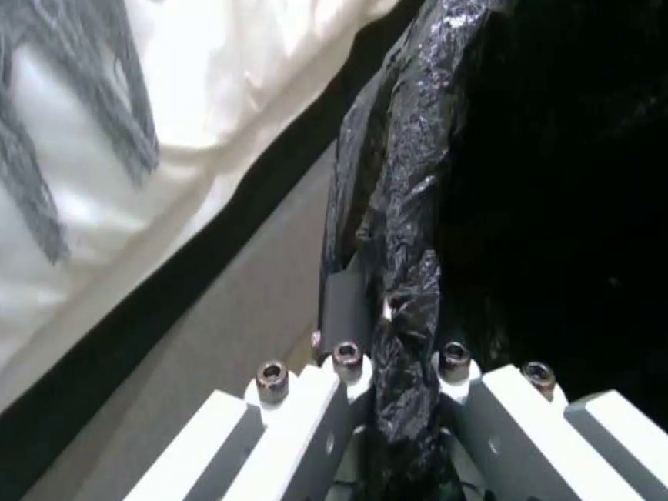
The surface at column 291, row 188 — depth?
Maybe 52.5 centimetres.

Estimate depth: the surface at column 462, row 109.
Its depth is about 10.5 centimetres.

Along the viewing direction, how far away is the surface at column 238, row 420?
Looks like 8.3 centimetres.

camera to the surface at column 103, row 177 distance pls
I'd estimate 26.4 centimetres.

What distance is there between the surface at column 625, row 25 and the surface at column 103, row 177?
roughly 29.9 centimetres

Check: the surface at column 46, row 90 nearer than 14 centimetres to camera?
No

